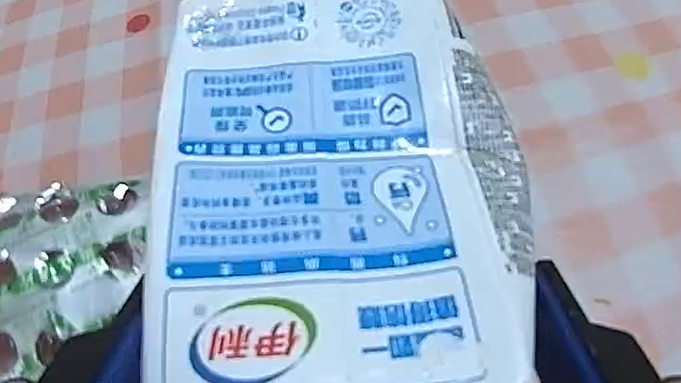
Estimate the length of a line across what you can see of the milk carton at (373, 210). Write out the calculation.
True size ~ 7.4 cm
Endpoints: (149, 226), (532, 200)
Size in pixels = sqrt((532 - 149)**2 + (226 - 200)**2) = 384 px
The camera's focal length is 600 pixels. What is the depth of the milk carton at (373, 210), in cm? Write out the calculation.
Distance = focal length * true size / size in pixels = 600 * 7.4 / 384 = 11.6 cm
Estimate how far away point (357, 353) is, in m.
0.093
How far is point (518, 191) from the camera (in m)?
0.112
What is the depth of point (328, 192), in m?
0.112
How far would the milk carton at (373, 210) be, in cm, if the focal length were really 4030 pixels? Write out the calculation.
Distance = focal length * true size / size in pixels = 4030 * 7.4 / 384 = 77.7 cm
